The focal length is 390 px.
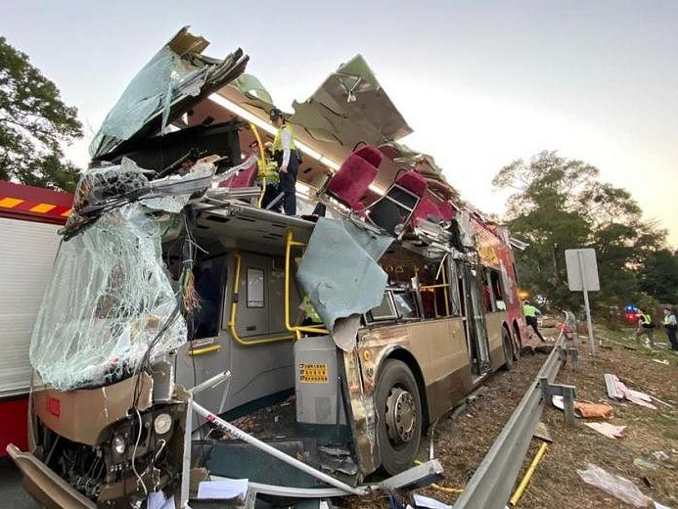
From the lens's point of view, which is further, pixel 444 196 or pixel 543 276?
pixel 543 276

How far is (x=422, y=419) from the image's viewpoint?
4.03 m

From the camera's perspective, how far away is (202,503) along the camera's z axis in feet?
7.82

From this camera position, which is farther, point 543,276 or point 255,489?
point 543,276

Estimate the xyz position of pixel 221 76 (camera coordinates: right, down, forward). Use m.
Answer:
(-0.92, -1.38, 2.97)

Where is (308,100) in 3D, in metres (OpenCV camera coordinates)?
(-0.39, -1.93, 4.82)

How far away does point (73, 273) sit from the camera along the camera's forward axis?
2884 mm

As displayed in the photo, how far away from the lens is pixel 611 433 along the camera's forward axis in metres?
4.92

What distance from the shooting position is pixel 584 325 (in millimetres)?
21938

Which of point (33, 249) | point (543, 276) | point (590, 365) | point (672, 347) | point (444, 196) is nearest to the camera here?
point (33, 249)

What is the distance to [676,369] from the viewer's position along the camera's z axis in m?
9.76

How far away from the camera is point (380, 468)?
3348mm

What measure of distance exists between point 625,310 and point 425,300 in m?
30.3

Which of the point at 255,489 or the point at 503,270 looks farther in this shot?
the point at 503,270

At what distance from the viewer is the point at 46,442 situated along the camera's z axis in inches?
104

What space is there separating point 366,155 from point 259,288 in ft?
6.48

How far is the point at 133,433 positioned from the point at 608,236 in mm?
40957

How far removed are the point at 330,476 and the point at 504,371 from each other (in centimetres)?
680

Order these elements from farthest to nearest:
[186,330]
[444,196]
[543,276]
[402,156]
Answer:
1. [543,276]
2. [444,196]
3. [402,156]
4. [186,330]

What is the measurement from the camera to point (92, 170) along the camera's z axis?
2735 mm

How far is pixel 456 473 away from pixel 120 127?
14.7 ft

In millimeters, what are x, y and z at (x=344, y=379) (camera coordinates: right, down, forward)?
(42, 971, 3018)

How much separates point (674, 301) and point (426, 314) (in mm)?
47170
